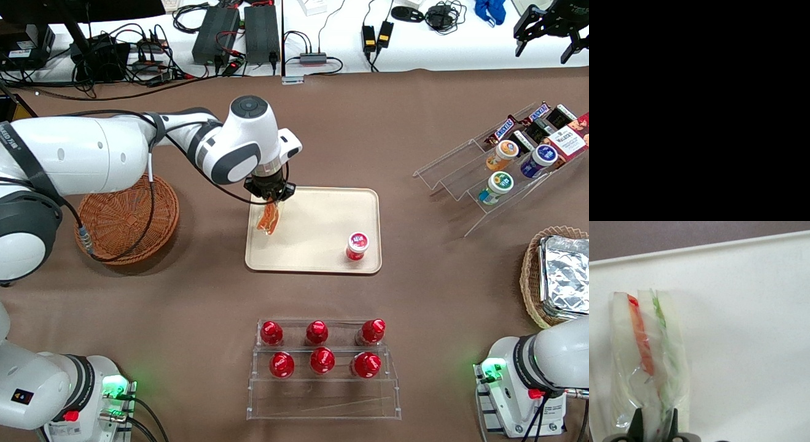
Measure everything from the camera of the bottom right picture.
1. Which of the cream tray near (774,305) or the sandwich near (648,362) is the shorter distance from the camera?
sandwich
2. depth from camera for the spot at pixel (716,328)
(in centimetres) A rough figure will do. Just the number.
26
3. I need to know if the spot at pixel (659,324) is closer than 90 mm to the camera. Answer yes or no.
no
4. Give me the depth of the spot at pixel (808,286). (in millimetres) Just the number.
267
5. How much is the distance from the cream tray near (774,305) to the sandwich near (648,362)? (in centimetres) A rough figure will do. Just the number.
16
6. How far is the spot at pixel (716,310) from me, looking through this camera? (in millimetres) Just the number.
257
